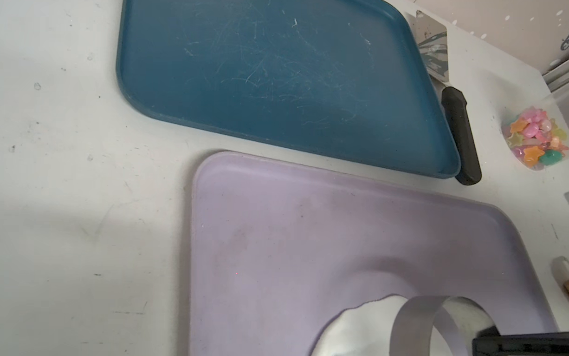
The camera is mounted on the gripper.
distance from the spot at (353, 216) to the spot at (43, 336) (centimetres): 23.9
front-most of the spot at (504, 165), the spot at (353, 216): spot at (353, 216)
farther from camera (the spot at (357, 240) vs the spot at (43, 336)): spot at (357, 240)
camera range to the spot at (336, 172) (centimetres): 28.9
the spot at (180, 291) z distance from camera (centimetres): 18.3
the spot at (351, 251) depth from viewpoint (centimetres): 26.8
